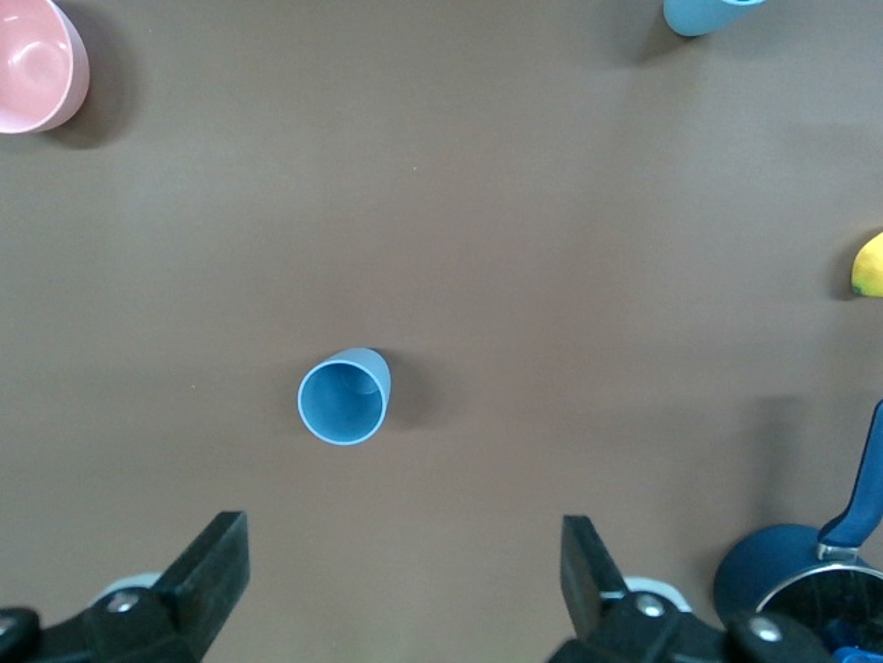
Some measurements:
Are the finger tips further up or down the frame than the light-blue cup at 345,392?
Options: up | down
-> down
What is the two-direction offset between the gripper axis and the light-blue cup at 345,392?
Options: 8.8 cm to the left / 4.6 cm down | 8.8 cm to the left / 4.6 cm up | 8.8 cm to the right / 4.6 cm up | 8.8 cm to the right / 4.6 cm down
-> 8.8 cm to the left / 4.6 cm down
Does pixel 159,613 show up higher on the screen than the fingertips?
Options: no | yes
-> no
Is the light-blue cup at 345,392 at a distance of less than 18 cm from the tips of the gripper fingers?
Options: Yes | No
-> No
